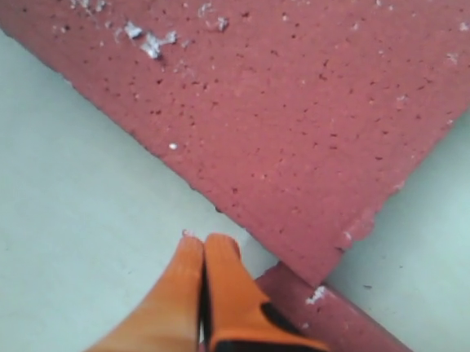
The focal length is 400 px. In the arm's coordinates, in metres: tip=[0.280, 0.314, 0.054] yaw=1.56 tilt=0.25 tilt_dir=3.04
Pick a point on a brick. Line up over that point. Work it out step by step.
Brick: at (290, 103)
Going straight down, the gripper lands at: (200, 213)
Error right in the picture: about 0.028 m
Error up in the picture: about 0.049 m
Picture right, in the arm's axes = (cos(yaw), sin(yaw)) = (cos(1.56), sin(1.56)) = (0.011, 1.000)
Picture up, in the arm's axes = (-sin(yaw), cos(yaw)) = (-1.000, 0.011)
Move = error right * picture right + error up * picture up = 0.028 * (0.011, 1.000) + 0.049 * (-1.000, 0.011) = (-0.049, 0.029) m
Target = tip + move = (0.280, 0.314) + (-0.049, 0.029) = (0.231, 0.343) m
Distance to move = sqrt((-0.049)^2 + 0.029^2) = 0.057 m
Lined up already (within 0.02 m)? 0.057 >= 0.02, so no
